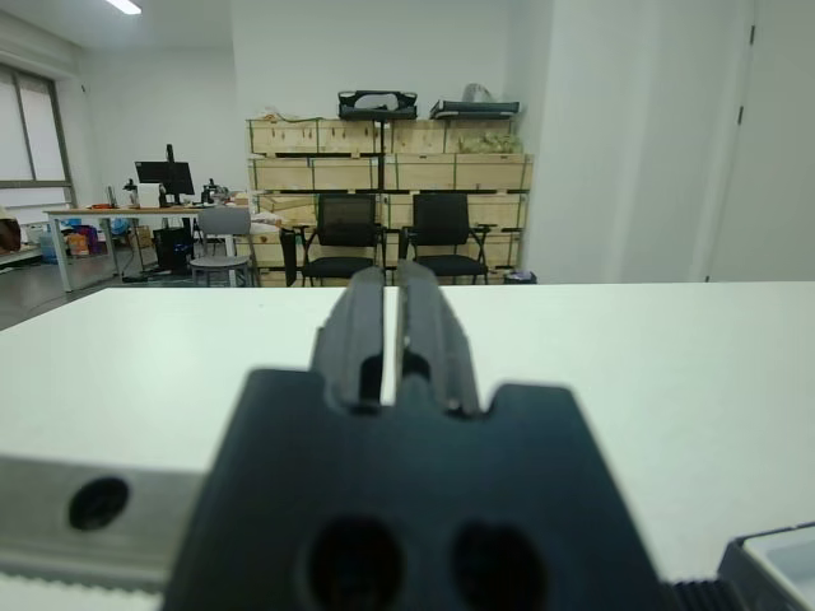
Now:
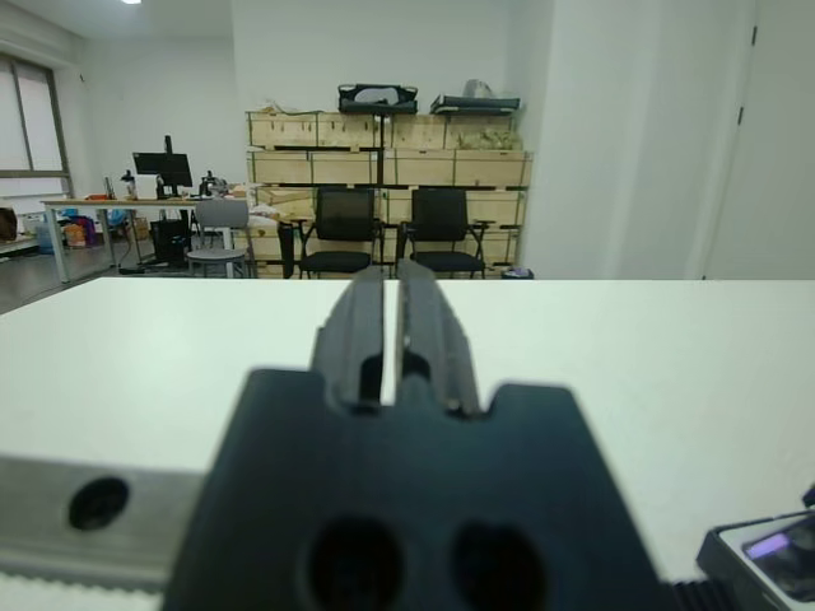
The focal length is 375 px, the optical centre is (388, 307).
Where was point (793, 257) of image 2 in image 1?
[797, 256]
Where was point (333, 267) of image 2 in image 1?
[335, 273]
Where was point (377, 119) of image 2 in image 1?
[377, 124]
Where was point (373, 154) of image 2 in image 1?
[374, 160]
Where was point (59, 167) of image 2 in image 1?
[61, 177]
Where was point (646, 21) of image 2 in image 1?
[644, 23]
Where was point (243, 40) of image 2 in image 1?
[244, 49]
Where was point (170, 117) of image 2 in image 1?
[169, 124]
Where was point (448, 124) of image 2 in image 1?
[448, 128]
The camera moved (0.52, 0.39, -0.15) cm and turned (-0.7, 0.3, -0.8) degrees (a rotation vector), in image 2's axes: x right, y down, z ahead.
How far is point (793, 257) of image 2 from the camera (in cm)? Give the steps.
In image 1: (797, 256)
Lens distortion: too large to triangulate
Depth ≈ 216.0 cm
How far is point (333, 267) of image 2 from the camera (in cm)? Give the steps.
In image 1: (335, 273)
Lens distortion: small
Corrected for the turn = (335, 273) rotated by (0.7, -0.3, 0.8) degrees = (333, 268)
Parallax in y = 268 − 267 = 1 px, too small to triangulate
Depth ≈ 265.1 cm
